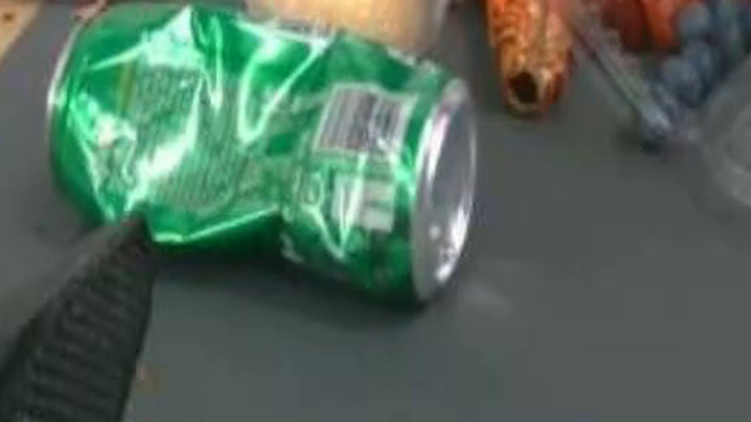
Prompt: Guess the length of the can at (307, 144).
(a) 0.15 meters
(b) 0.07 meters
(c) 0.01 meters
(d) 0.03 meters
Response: a

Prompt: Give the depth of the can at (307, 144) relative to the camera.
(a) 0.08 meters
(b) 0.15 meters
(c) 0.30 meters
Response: c

